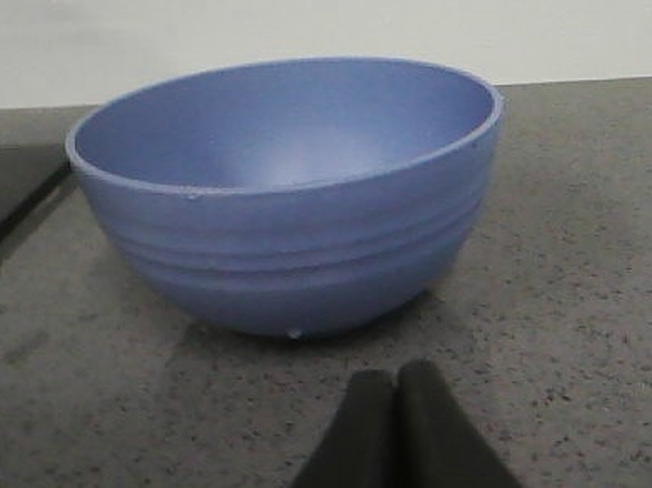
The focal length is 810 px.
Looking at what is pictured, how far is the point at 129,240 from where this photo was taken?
25.3cm

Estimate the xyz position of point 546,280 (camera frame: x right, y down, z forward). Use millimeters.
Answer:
(85, 14, 310)

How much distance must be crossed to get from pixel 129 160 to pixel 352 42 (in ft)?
0.889

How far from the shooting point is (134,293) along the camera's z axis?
0.335m

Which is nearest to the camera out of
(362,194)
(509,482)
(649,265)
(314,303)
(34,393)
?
(509,482)

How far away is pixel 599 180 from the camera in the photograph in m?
0.395

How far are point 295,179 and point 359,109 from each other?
4.2 cm

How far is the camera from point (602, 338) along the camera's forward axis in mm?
272

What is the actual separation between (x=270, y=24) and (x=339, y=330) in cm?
33.8

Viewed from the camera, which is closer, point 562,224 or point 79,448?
point 79,448

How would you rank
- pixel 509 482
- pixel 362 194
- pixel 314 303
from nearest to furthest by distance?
pixel 509 482, pixel 362 194, pixel 314 303

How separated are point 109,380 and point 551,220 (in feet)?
0.644

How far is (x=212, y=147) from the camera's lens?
0.348m

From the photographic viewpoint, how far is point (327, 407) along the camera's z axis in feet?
0.838

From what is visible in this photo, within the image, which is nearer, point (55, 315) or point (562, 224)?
point (55, 315)

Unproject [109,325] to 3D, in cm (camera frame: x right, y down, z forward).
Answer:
(-8.0, 3.0, 31.5)

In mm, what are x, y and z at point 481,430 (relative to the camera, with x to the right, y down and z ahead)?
(45, 54, 238)

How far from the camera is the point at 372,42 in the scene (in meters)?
0.555

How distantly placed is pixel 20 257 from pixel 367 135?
0.165 metres

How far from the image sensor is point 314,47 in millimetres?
559

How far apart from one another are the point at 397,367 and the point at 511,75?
34.2 centimetres

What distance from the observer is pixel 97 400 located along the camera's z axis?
27.3 centimetres

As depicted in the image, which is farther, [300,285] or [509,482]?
[300,285]
